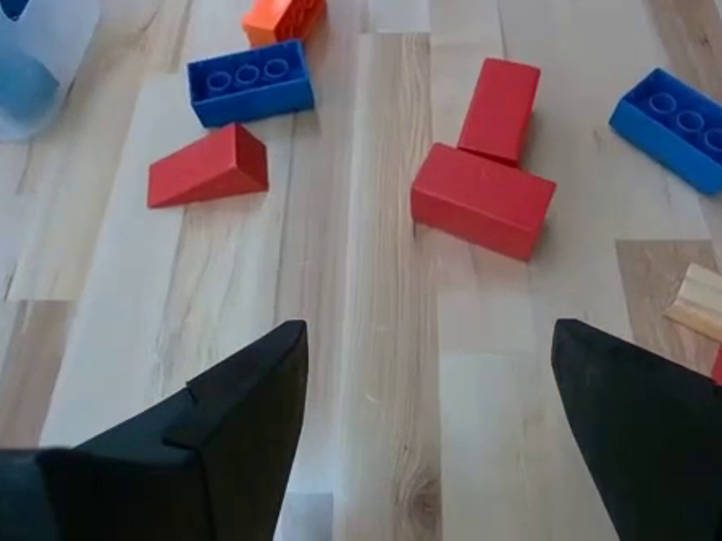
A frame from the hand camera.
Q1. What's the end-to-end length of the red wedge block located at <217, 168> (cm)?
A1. roughly 6 cm

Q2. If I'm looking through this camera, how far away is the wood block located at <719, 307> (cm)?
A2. roughly 22 cm

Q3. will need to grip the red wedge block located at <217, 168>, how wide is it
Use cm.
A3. roughly 3 cm

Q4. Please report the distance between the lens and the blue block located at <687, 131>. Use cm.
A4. roughly 25 cm

